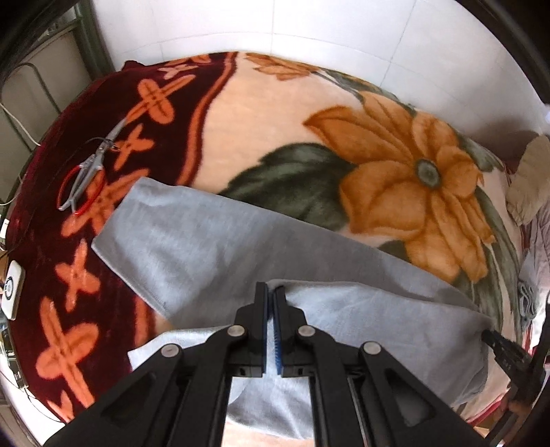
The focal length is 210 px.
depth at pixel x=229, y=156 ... 29 centimeters.
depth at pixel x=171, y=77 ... 33 centimeters.
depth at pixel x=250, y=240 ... 23 centimeters.
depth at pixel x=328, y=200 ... 28 centimeters.
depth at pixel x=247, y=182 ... 28 centimeters.
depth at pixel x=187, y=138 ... 30 centimeters.
